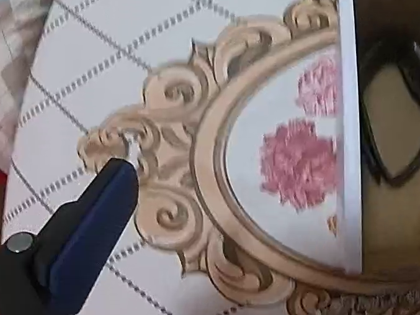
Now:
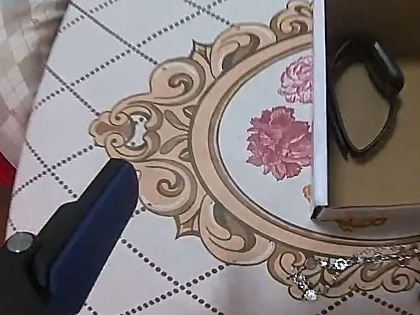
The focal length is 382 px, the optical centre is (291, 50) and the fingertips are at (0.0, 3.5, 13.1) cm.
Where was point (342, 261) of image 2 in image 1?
[371, 300]
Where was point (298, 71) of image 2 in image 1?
[319, 75]
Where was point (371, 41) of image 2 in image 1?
[409, 41]
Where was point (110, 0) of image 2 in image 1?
out of view
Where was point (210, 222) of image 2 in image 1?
[219, 258]
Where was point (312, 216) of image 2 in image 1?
[339, 251]
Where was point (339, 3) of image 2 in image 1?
out of view
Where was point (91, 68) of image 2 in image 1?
[78, 76]
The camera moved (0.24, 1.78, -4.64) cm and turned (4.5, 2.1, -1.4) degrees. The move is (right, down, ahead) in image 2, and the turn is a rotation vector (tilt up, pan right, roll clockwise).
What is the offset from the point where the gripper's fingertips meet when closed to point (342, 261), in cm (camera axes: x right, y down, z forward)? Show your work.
Match in image 1: (371, 300)
Lens distortion: too large to triangulate
Depth ~ 20.3 cm
Right of the camera ~ 3.0 cm
Down from the camera ~ 12.6 cm
Offset = (right, down, depth) - fingertips = (3.0, 12.6, 20.3) - (0.0, 3.5, 13.1) = (3.0, 9.1, 7.2) cm
If I closed now, would that point be between the fingertips? no
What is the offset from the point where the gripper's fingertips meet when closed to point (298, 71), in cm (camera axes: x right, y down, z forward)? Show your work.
Match in image 1: (319, 75)
Lens distortion: small
Corrected for the turn = (319, 75) rotated by (-4.5, -2.1, 1.4) degrees = (304, 106)
Parallax in y = 106 - 71 = 35 px
Pixels from centre = 106 - 50 = 56 px
Depth = (focal length * move down - pixels from centre * move ahead) / parallax = (382 * 1.78 - 56 * (-4.64)) / 35 = (679.96 - (-259.84)) / 35 = 939.8 / 35 = 26.9 cm
Right of the camera = (x - centre x) * depth / focal length = (298 - 291) * 26.9 / 382 = 0.5 cm
Down from the camera = (y - centre y) * depth / focal length = (71 - 50) * 26.9 / 382 = 1.5 cm
Offset = (right, down, depth) - fingertips = (0.5, 1.5, 26.9) - (0.0, 3.5, 13.1) = (0.5, -2.0, 13.8) cm
If I closed now, would that point be between the fingertips? no
